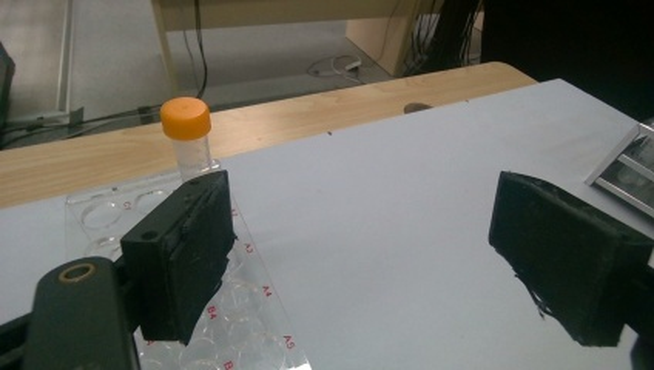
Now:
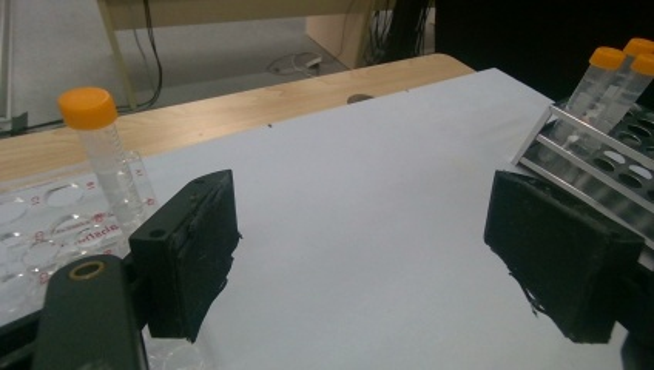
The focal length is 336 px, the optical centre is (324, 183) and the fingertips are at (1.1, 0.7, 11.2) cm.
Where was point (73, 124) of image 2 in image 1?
[173, 134]
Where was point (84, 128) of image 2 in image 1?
[182, 138]
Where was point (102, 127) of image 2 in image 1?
[198, 137]
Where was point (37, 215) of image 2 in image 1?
[128, 219]
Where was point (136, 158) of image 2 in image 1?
[217, 165]
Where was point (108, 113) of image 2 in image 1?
[205, 124]
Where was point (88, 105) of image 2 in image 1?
[188, 116]
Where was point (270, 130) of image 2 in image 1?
[330, 138]
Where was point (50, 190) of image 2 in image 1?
[139, 195]
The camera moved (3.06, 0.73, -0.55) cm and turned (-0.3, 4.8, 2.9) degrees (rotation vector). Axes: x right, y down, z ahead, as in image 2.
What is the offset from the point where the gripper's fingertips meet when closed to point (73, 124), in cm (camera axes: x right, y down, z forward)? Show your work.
Match in image 1: (173, 134)
Lens distortion: small
Without the rotation = (173, 134) rotated by (0.3, -4.8, -2.9) degrees = (135, 139)
Disparity in x = 135 - 73 = 62 px
Pixels from centre = 135 - 324 = -189 px
Depth = (focal length × move right - pixels from centre × move ahead) / disparity = (336 × 3.06 - (-189) × (-0.55)) / 62 = (1028.16 - 103.95) / 62 = 924.21 / 62 = 14.9 cm
Right of the camera ≈ -11.3 cm
Down from the camera ≈ -2.7 cm
Offset = (right, down, depth) - fingertips = (-11.3, -2.7, 14.9) - (1.1, 0.7, 11.2) = (-12.4, -3.4, 3.7) cm
Would closing now pinch that exact spot? no
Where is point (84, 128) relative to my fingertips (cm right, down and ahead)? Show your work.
Match in image 1: (182, 138)
Lens distortion: small
Without the rotation = (182, 138) rotated by (0.3, -4.8, -2.9) degrees = (145, 143)
Disparity in x = 145 - 84 = 61 px
Pixels from centre = 145 - 324 = -179 px
Depth = (focal length × move right - pixels from centre × move ahead) / disparity = (336 × 3.06 - (-179) × (-0.55)) / 61 = (1028.16 - 98.45) / 61 = 929.71 / 61 = 15.2 cm
Right of the camera ≈ -11.0 cm
Down from the camera ≈ -2.6 cm
Offset = (right, down, depth) - fingertips = (-11.0, -2.6, 15.2) - (1.1, 0.7, 11.2) = (-12.1, -3.3, 4.0) cm
Would closing now pinch that exact spot? no
